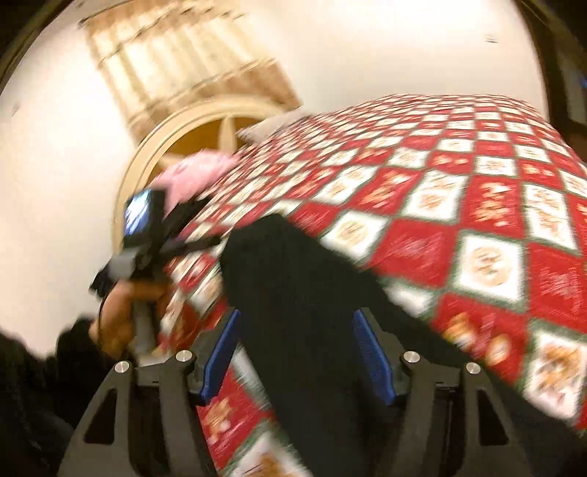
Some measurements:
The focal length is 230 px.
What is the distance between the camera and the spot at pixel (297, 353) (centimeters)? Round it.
About 20 cm.
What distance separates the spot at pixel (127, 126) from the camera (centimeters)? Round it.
About 105 cm.
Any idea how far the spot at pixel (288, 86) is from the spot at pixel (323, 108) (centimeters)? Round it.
About 44 cm.
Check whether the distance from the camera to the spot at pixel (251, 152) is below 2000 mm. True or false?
True.
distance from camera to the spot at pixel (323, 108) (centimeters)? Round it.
About 202 cm.
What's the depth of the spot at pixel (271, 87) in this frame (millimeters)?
About 1686 mm.
